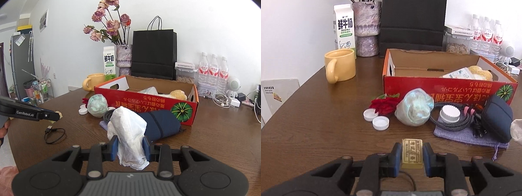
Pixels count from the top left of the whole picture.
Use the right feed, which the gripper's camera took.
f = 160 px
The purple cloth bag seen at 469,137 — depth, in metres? ~0.27 metres
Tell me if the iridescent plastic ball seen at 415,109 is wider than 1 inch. yes
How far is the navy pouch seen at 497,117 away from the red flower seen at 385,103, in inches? ~8 inches
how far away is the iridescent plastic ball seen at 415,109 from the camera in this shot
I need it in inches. ~10 inches
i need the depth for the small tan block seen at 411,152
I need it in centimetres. ~14 centimetres
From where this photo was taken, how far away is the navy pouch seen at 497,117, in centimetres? ~25 centimetres
